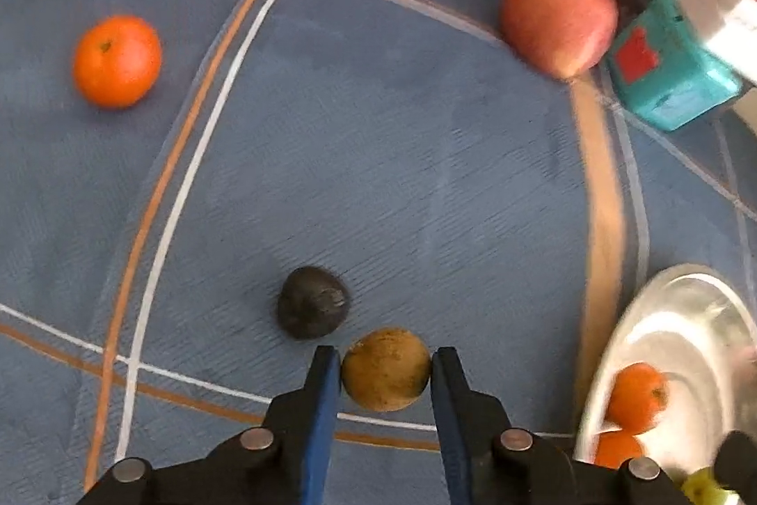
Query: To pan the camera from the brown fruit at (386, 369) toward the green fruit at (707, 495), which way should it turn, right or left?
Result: Right
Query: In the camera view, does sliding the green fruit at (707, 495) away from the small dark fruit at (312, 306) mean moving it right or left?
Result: Right
